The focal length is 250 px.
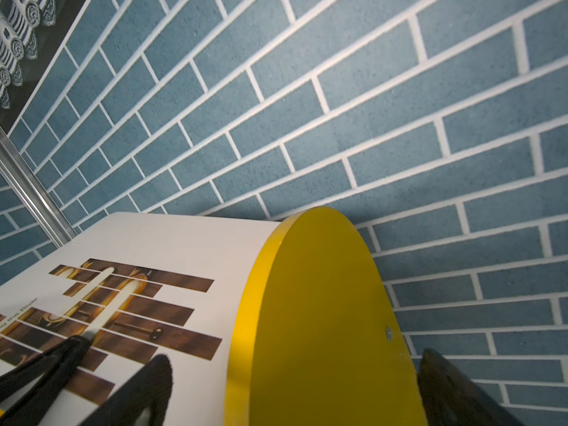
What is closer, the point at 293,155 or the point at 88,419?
the point at 88,419

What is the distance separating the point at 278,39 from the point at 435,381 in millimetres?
292

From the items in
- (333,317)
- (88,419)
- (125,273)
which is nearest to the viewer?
(88,419)

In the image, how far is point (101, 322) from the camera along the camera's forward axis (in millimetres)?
202

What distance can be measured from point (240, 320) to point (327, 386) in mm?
58

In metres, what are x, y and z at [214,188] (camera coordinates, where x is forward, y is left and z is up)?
(0.374, 0.101, 0.033)

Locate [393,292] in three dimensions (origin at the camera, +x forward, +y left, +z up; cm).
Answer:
(32.3, -14.4, -9.7)

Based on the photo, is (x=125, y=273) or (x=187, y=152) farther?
(x=187, y=152)

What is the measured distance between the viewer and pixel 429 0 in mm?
209

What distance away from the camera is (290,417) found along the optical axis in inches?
3.73

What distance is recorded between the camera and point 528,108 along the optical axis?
208 millimetres

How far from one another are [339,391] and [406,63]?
25.2cm

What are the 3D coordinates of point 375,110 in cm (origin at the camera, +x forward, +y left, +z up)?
(25.5, -9.3, 9.6)

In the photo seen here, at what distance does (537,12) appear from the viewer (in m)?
0.188

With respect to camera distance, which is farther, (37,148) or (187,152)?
(37,148)

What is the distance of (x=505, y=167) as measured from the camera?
22.8 centimetres

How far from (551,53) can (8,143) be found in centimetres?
83.7

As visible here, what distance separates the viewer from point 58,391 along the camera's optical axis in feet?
0.535

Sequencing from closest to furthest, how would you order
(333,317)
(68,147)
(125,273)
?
(333,317)
(125,273)
(68,147)

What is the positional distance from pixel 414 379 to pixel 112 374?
0.263 m

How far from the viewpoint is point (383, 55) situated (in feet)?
0.773

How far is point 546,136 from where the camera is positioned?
209 mm

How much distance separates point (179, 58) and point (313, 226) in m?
0.282
